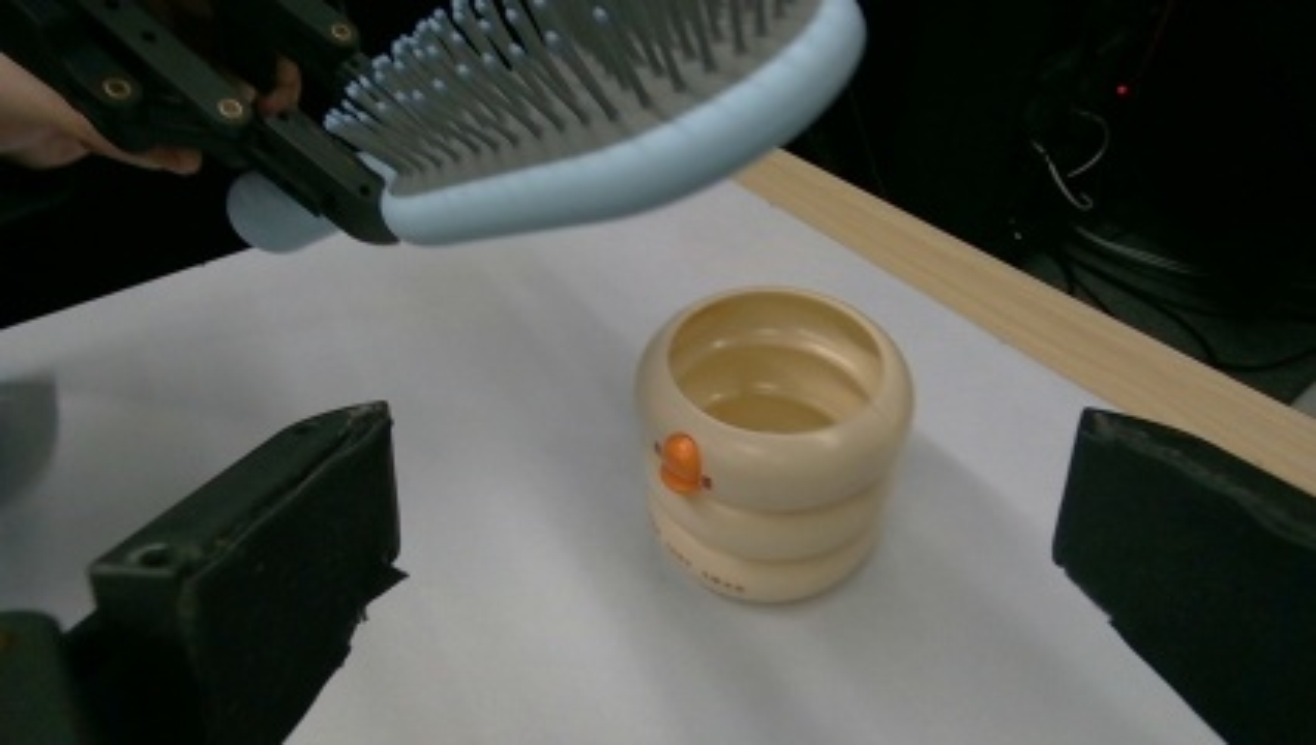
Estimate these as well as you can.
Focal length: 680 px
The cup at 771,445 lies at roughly 219 mm from the camera.
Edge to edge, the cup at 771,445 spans 93 mm.
